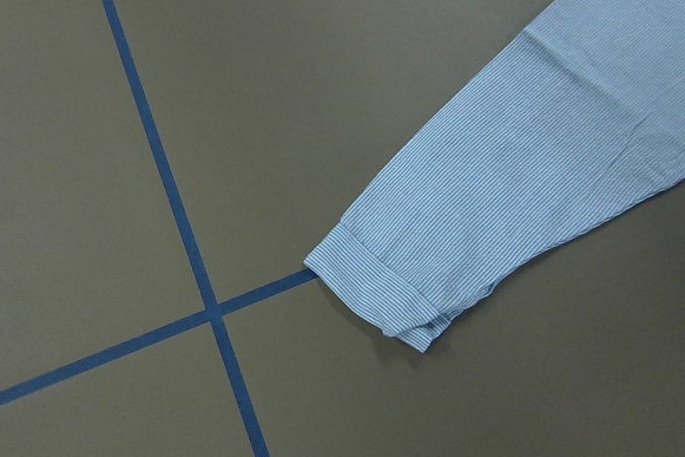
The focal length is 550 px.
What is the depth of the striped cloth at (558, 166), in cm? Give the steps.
Actual size ≈ 16.0 cm
Opposite edges: (476, 76), (607, 220)
Size in pixels = √((607 − 476)² + (220 − 76)²) = 195 px
Distance from the camera = focal length × actual size / size in pixels = 550 × 16.0 / 195 = 45.1 cm
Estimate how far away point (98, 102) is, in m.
0.485
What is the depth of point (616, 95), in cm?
46.8
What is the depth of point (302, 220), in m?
0.445
